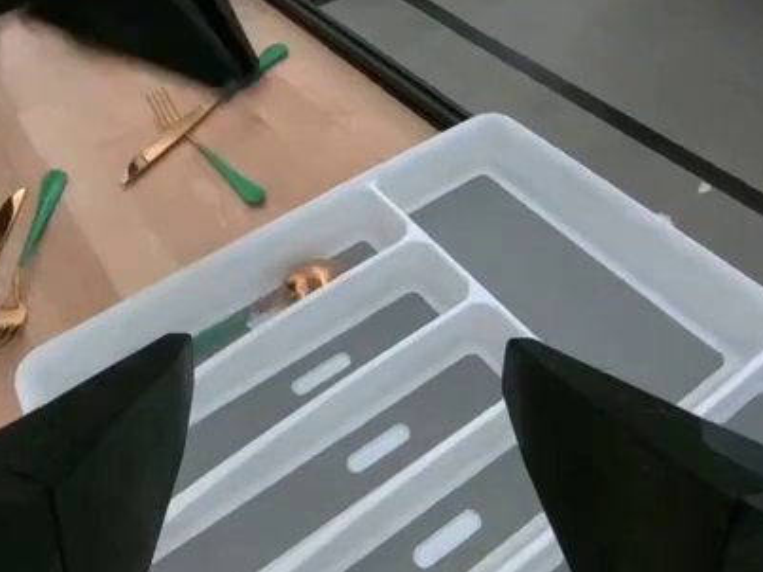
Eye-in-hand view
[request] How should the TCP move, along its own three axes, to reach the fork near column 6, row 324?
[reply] 21.5 cm to the left; 14.8 cm down; 29.1 cm forward
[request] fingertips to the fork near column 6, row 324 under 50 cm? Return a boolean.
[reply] True
